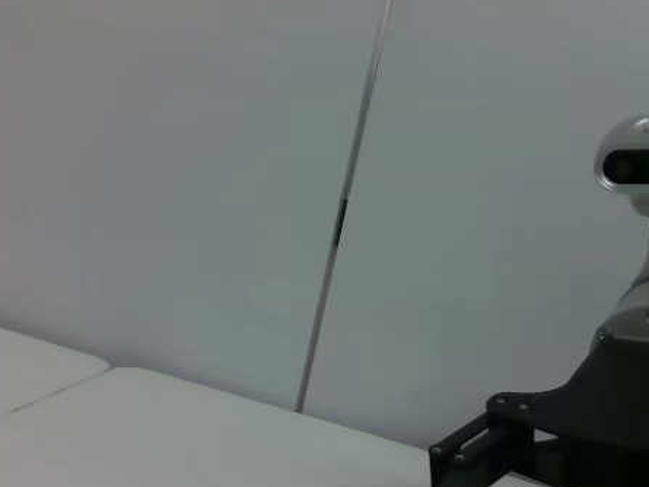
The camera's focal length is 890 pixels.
Measured from the camera, the spot at pixel [241, 392] is 0.80m away.
Along the camera's viewing axis, the spot at pixel [366, 149] is 0.76m out.
The distance from the spot at pixel [75, 242] to the spot at pixel [241, 392] is 0.21m.
Of the spot at pixel [75, 242] and the spot at pixel [619, 56], the more distant from the viewpoint is the spot at pixel [75, 242].
